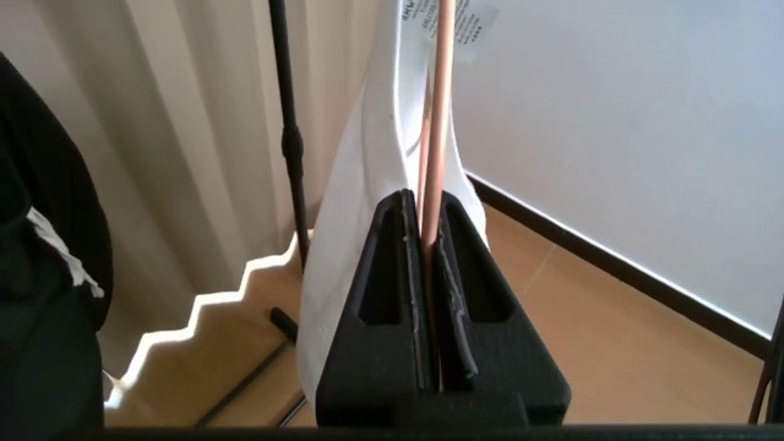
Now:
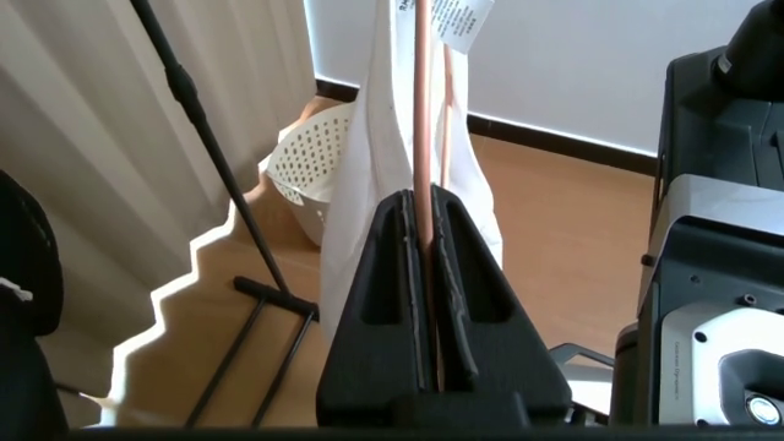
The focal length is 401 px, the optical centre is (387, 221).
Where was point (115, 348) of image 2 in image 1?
[145, 334]
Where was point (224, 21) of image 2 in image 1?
[347, 80]
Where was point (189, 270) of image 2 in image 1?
[237, 288]
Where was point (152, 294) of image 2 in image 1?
[197, 298]
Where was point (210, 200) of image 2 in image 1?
[278, 228]
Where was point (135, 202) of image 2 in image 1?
[215, 214]
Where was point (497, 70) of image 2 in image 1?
[588, 191]
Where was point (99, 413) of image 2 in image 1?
[110, 392]
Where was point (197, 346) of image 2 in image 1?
[217, 362]
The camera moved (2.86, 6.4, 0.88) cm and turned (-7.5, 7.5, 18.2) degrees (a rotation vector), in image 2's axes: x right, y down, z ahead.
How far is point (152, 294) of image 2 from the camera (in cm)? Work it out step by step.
In image 1: (197, 298)
Lens distortion: small
Corrected for the turn = (197, 298) rotated by (7.5, -7.5, -18.2) degrees = (163, 315)
Shift in y = 315 - 294 = 21 px
Pixels from centre = 315 - 221 = 94 px
Depth = (focal length * move down - pixels from centre * move ahead) / shift = (401 * 6.4 - 94 * 0.88) / 21 = (2566.4 - 82.72) / 21 = 2483.68 / 21 = 118.3 cm
